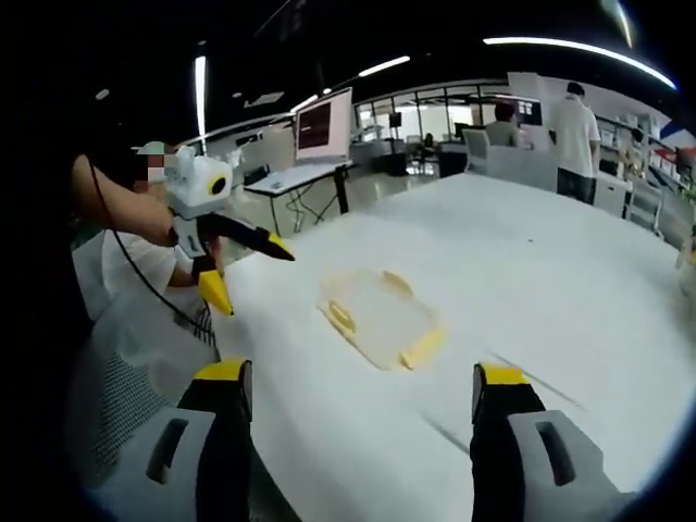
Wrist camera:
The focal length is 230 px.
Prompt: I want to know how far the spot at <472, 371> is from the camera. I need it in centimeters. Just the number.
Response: 20.7

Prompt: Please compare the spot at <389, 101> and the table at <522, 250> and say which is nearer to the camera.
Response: table at <522, 250>

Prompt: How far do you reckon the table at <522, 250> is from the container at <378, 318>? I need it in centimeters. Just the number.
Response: 33.0

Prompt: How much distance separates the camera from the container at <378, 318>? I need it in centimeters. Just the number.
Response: 30.2

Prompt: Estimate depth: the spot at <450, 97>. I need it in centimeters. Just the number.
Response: 382.4

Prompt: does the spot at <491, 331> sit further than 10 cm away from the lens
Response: yes

